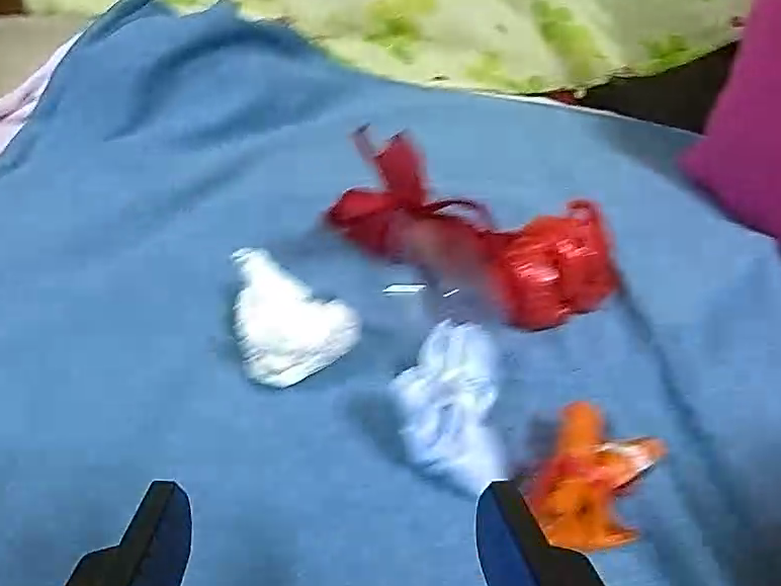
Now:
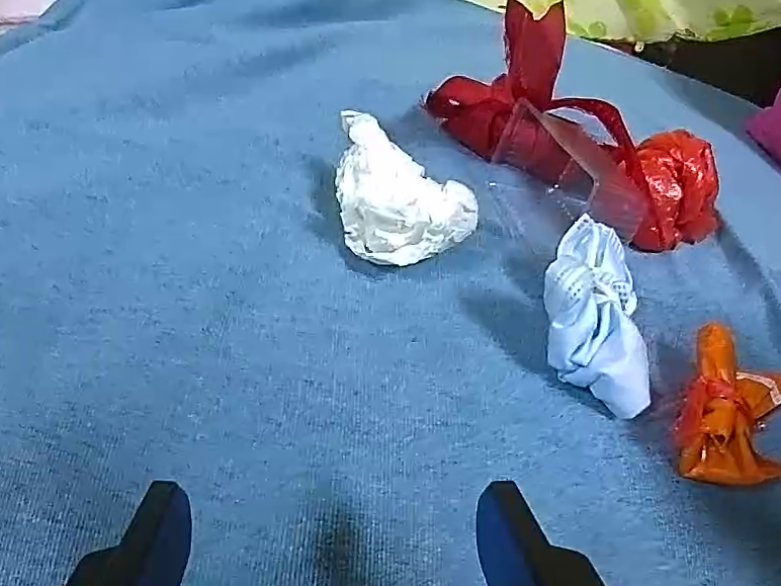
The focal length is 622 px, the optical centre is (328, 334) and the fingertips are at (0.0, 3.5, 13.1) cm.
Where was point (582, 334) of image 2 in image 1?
[429, 435]
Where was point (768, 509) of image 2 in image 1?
[630, 568]
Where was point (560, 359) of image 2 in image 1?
[416, 457]
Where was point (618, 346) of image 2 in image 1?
[462, 442]
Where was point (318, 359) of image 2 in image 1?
[221, 471]
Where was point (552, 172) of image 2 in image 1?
[437, 270]
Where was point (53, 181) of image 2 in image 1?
[13, 327]
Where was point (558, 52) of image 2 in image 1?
[420, 167]
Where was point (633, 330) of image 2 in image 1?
[478, 425]
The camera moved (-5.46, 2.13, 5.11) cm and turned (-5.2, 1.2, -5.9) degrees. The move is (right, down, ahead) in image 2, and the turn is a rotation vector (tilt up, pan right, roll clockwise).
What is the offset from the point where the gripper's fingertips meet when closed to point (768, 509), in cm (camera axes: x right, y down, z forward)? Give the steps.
Match in image 1: (630, 568)
Lens distortion: too large to triangulate
Depth ≈ 18.9 cm
Right of the camera ≈ 17.0 cm
Down from the camera ≈ 6.8 cm
Offset = (right, down, depth) - fingertips = (17.0, 6.8, 18.9) - (0.0, 3.5, 13.1) = (17.0, 3.3, 5.8) cm
If I closed now, would that point be between the fingertips? no
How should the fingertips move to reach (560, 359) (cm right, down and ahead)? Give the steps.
Match in image 1: (416, 457)
Lens distortion: small
Without the rotation = (416, 457) rotated by (5.2, -1.2, 5.9) degrees = (392, 407)
Disparity in x = 392 - 560 = -168 px
Pixels from centre = 392 - 328 = 64 px
Depth = (focal length · move right - pixels from centre · move ahead) / disparity = (622 · (-5.46) - 64 · 5.11) / (-168) = (-3396.12 - 327.04) / (-168) = -3723.16 / (-168) = 22.2 cm
Right of the camera ≈ 8.7 cm
Down from the camera ≈ 1.0 cm
Offset = (right, down, depth) - fingertips = (8.7, 1.0, 22.2) - (0.0, 3.5, 13.1) = (8.7, -2.5, 9.1) cm
If I closed now, would that point be between the fingertips? no
